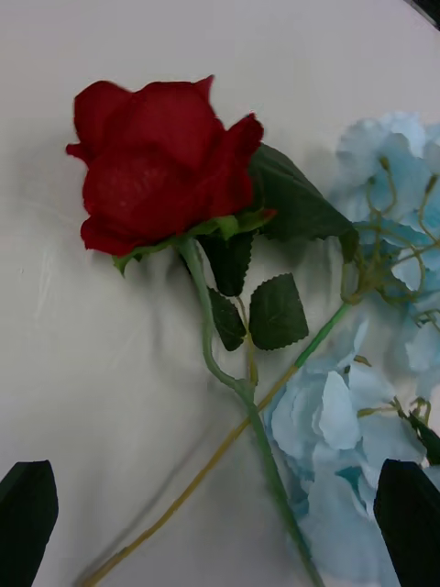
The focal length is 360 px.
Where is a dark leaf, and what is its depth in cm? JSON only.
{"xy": [277, 313], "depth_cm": 17.6}
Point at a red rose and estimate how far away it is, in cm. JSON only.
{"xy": [156, 161], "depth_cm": 13.3}
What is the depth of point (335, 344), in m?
0.236
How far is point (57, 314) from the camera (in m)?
0.168
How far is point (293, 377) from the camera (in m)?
0.203
